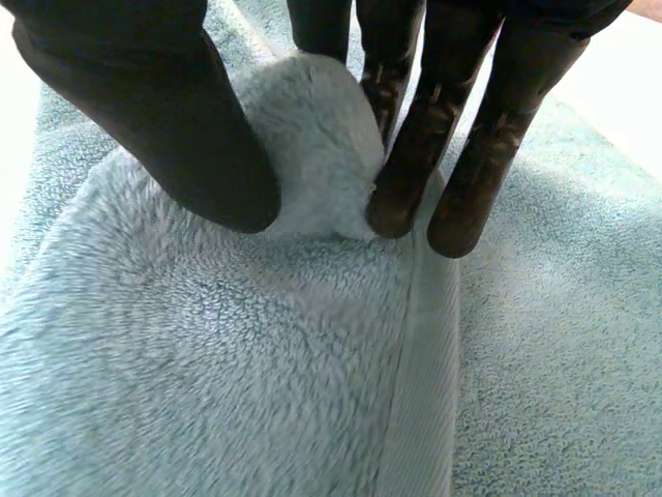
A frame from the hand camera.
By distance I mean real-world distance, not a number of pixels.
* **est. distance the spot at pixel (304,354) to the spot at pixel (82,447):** 6.2 cm.
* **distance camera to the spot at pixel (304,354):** 12.0 cm.
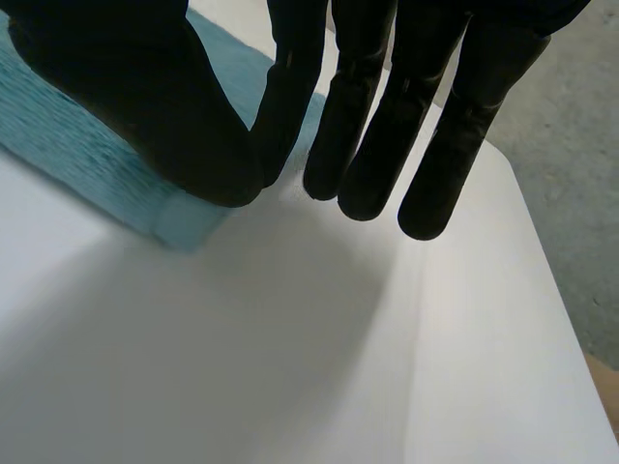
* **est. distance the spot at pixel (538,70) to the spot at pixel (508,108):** 6.3 cm.
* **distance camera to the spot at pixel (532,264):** 31.7 cm.
